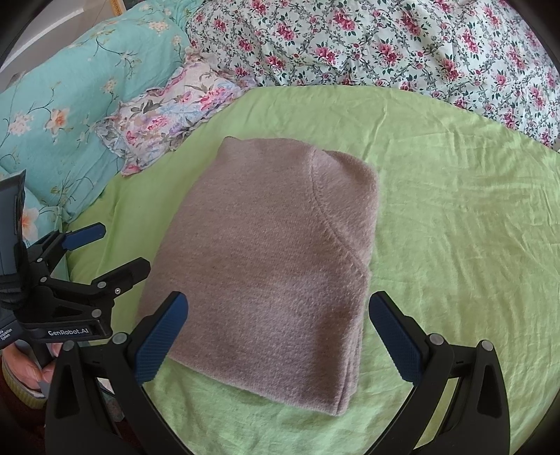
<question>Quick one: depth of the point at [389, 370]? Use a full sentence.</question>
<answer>In this image, the depth of the point at [389, 370] is roughly 157 millimeters.</answer>
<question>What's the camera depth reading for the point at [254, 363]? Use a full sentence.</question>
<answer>The z-distance from the camera to the point at [254, 363] is 151 millimeters.</answer>
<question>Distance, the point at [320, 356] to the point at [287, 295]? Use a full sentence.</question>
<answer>A string stretched from the point at [320, 356] to the point at [287, 295] would measure 56 millimeters.</answer>
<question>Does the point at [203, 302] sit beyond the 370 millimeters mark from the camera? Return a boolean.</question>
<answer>False</answer>
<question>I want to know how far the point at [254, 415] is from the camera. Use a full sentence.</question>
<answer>The range from the camera to the point at [254, 415] is 153 millimeters.</answer>
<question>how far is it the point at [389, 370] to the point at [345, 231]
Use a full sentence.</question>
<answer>The vector from the point at [389, 370] to the point at [345, 231] has a length of 144 millimeters.</answer>
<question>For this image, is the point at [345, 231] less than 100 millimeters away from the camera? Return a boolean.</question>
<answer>False</answer>
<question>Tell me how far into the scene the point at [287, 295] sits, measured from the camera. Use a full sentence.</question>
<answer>The distance between the lens and the point at [287, 295] is 171 millimeters.</answer>
